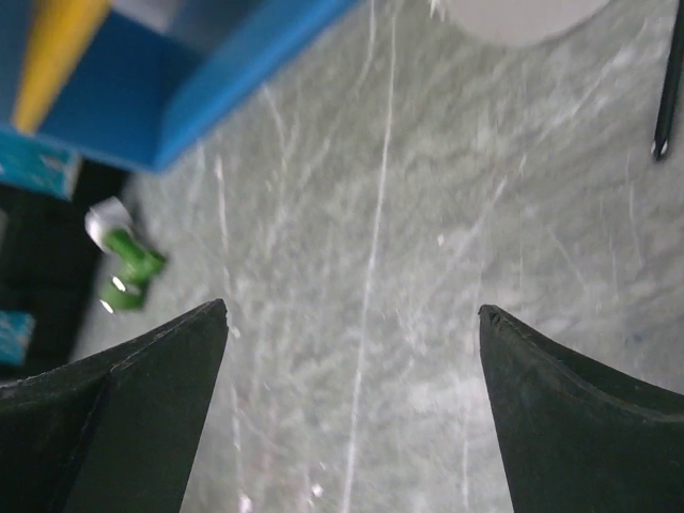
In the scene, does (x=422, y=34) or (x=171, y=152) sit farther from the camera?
(x=171, y=152)

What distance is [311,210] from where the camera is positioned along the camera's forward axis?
33.7cm

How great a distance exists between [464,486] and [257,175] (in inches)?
11.22

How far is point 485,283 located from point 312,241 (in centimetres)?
14.0

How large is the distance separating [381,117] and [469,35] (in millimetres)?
72

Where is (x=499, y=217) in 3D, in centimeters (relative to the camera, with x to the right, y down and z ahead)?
(7.9, -2.0, 22.8)

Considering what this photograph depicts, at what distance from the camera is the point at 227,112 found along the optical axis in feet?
1.472

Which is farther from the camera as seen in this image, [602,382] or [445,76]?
[445,76]

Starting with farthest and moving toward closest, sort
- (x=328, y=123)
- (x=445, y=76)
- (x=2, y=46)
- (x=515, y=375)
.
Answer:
(x=2, y=46) > (x=328, y=123) > (x=445, y=76) > (x=515, y=375)

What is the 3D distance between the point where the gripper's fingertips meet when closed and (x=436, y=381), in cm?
11.1

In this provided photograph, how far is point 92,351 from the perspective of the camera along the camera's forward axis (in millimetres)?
611

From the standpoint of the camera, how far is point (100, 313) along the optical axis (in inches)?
24.23

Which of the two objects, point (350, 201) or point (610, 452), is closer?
point (610, 452)

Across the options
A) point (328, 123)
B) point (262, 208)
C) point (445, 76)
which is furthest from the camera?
point (262, 208)

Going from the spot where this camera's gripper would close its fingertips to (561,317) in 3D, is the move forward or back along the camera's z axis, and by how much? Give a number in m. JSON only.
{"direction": "forward", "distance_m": 0.049}

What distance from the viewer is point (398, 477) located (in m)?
0.246

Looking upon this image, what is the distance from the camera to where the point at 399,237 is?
273 mm

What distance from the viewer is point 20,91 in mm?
455

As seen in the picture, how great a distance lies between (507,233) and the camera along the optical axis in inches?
8.81

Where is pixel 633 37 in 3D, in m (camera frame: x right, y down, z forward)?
(0.128, -0.096, 0.194)

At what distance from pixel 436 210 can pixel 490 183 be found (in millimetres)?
34

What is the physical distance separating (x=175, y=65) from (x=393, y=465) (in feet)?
1.613

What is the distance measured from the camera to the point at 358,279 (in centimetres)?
29.2

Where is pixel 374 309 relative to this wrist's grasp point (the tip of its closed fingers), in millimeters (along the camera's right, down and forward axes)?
(17, 14, 128)

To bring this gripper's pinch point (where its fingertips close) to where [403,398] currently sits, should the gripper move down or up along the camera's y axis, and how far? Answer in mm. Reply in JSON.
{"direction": "down", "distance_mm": 59}

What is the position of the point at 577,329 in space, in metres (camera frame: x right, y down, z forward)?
(0.101, 0.031, 0.193)

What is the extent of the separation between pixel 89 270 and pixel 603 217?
0.639 meters
